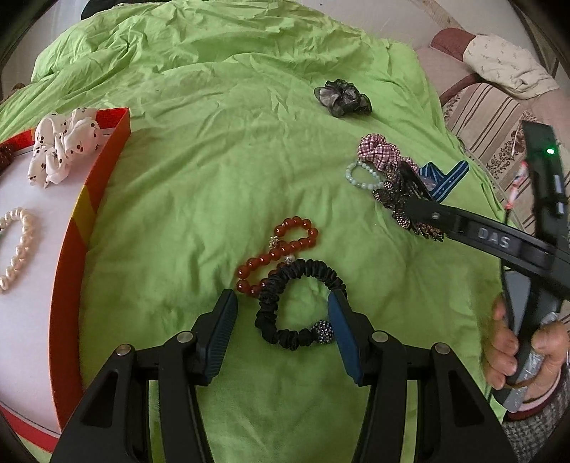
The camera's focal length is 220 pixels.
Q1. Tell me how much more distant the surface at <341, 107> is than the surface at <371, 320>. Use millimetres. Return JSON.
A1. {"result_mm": 175}

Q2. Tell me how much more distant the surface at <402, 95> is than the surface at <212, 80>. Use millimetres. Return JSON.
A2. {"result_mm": 77}

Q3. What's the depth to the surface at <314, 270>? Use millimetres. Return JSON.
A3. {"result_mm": 133}

